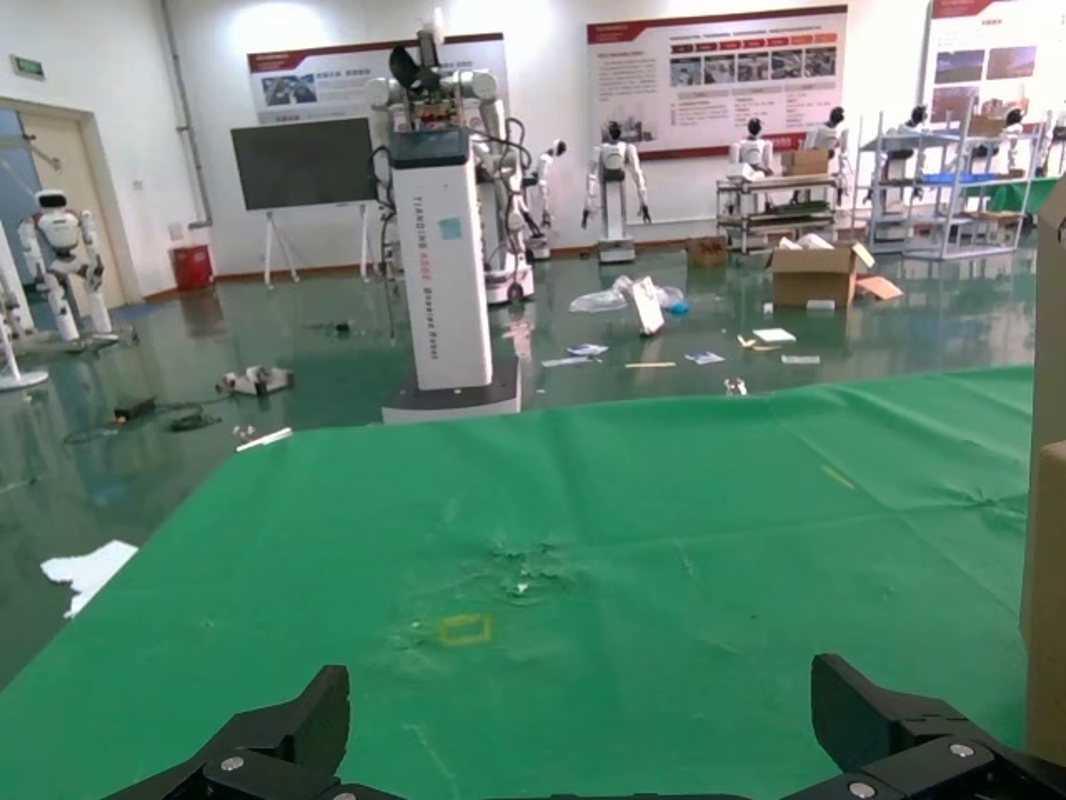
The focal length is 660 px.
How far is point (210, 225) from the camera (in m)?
6.561
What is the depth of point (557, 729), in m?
0.360
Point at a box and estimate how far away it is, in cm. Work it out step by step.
Pixel: (797, 162)
Endpoints: (781, 163), (828, 161)
Apparent size = sqrt((828 - 781)^2 + (163 - 161)^2) = 47 px
Actual size ≈ 39.5 cm
Distance from the camera = focal length * actual size / apparent size = 660 * 39.5 / 47 = 554.7 cm
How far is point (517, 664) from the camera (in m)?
0.410
